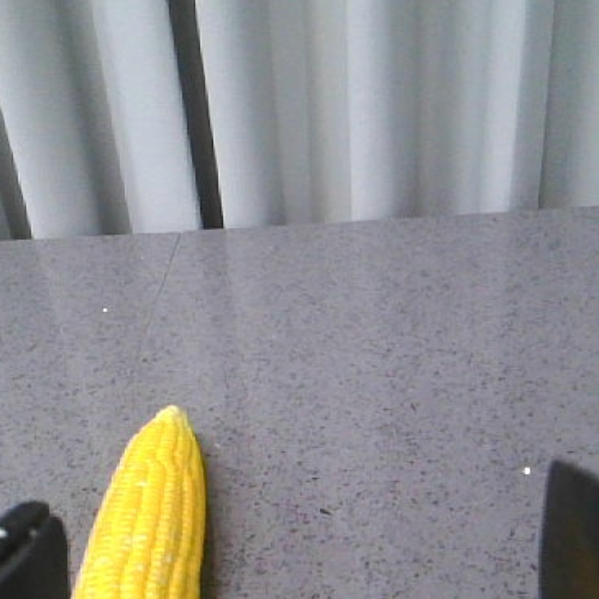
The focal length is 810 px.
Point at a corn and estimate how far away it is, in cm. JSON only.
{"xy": [137, 593], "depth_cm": 30.1}
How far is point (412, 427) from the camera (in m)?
0.45
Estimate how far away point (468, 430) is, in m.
0.44
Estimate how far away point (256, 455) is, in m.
0.44
